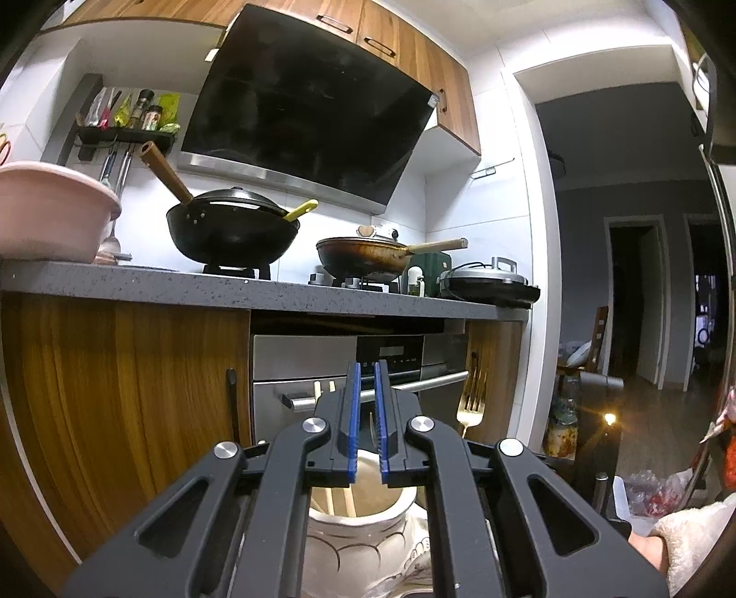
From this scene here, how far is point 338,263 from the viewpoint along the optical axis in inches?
33.83

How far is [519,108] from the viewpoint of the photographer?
0.992m

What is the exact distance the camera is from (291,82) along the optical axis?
72.9cm

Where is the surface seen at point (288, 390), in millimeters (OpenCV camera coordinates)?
(-128, 149, 449)

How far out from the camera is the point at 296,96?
0.773 metres

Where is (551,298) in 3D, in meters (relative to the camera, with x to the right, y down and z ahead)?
(0.771, -0.015, 0.989)

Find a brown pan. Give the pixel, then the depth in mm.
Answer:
[364,260], 826 mm

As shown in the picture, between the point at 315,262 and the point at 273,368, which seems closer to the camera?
the point at 273,368

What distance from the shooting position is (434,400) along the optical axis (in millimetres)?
687

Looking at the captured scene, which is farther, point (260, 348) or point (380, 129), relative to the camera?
point (380, 129)

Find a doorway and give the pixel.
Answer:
(635, 295)

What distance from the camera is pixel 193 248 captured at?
0.551 meters

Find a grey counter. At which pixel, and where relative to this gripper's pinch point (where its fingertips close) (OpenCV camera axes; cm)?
(276, 288), offset (-13.1, -5.5, 27.8)

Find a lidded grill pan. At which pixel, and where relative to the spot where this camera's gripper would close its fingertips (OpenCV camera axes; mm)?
(488, 283), offset (392, -93, 707)

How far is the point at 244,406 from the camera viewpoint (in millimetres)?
398

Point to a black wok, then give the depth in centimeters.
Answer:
(232, 230), 54.2 centimeters

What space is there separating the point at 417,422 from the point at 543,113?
114.77 inches

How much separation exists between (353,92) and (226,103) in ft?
1.515

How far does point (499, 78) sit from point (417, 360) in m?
1.538

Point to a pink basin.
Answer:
(51, 212)

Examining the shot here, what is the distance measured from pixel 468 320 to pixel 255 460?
78.3 centimetres

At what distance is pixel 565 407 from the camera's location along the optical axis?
1.195 m

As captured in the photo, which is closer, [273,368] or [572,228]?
[273,368]
